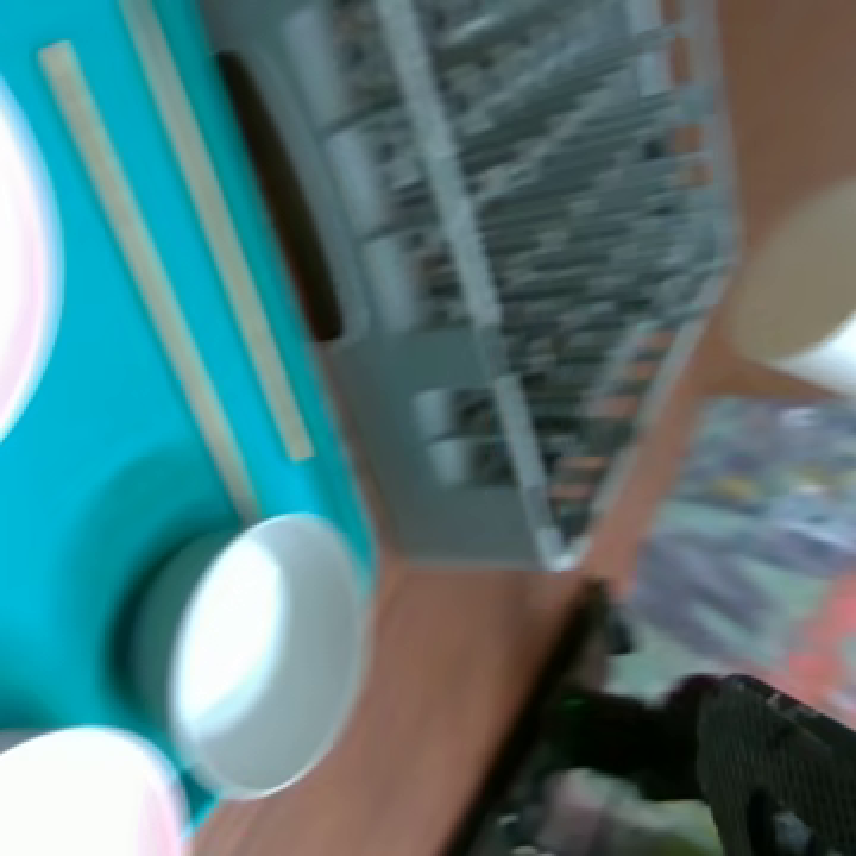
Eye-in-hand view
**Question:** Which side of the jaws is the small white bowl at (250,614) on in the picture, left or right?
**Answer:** Left

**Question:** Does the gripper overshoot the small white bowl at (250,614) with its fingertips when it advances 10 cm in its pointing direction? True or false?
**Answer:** False

